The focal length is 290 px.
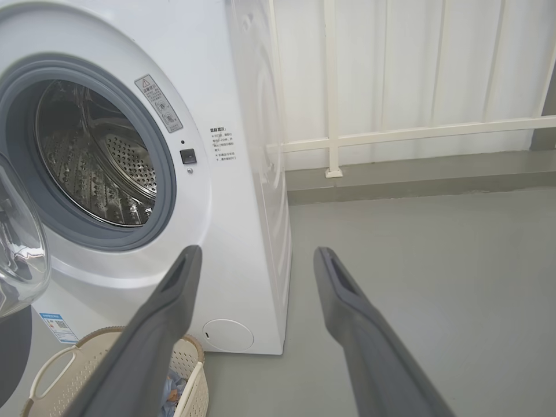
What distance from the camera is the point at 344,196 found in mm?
1278

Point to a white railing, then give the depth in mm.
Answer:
[393, 135], 1284 mm

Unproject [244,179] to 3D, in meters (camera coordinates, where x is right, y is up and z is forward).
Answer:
(-0.051, 0.043, 0.417)

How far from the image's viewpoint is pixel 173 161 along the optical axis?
0.435 meters

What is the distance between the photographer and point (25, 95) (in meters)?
0.427

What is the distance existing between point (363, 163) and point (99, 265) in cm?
127.3

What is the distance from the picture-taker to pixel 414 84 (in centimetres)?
122.9

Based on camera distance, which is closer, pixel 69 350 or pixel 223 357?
pixel 69 350

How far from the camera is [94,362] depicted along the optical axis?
53.0 cm

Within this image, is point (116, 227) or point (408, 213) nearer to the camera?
point (116, 227)

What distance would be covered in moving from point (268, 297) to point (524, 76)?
4.283 feet

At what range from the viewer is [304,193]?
4.263 feet

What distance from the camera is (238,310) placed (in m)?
0.540

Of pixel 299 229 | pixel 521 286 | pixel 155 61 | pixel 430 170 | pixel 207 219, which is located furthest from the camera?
pixel 430 170

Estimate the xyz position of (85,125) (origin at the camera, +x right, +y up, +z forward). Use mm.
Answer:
(-550, 238, 774)

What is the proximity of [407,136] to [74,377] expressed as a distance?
1.376 metres

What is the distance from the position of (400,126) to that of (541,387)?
1.042 metres

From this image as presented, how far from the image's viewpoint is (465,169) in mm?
1241
